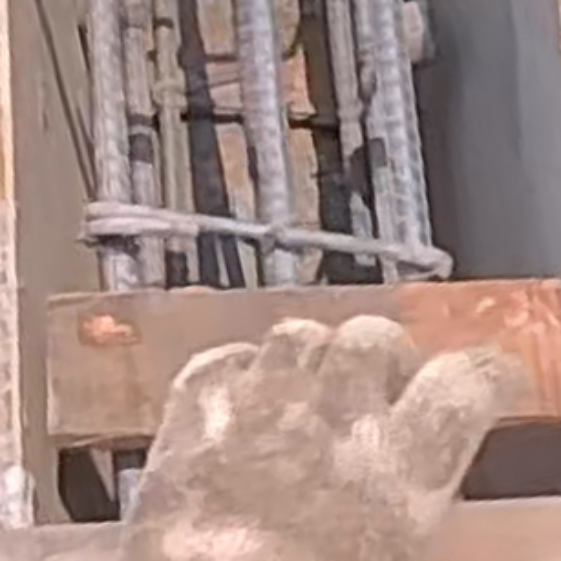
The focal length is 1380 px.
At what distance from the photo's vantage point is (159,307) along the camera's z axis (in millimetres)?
524

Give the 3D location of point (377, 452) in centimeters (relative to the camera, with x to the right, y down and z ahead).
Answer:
(2.8, 4.9, 40.3)

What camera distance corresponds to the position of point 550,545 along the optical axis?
47.0 cm

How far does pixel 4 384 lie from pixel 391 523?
0.575 feet

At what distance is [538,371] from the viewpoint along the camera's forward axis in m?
0.529

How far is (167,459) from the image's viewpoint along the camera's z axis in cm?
42.5

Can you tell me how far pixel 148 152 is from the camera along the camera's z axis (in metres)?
0.745

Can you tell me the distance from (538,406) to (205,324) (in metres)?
0.129

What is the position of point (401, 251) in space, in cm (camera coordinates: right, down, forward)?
(4.8, -1.2, 54.8)

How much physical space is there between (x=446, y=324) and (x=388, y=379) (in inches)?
4.38

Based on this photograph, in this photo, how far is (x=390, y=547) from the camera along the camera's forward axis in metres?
0.394

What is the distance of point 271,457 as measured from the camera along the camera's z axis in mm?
404

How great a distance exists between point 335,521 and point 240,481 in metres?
0.030

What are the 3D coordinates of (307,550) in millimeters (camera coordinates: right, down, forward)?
(8, 76, 399)

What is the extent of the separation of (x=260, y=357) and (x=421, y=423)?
2.31 inches

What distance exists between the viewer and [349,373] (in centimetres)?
41.9

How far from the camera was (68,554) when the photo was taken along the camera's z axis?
18.91 inches
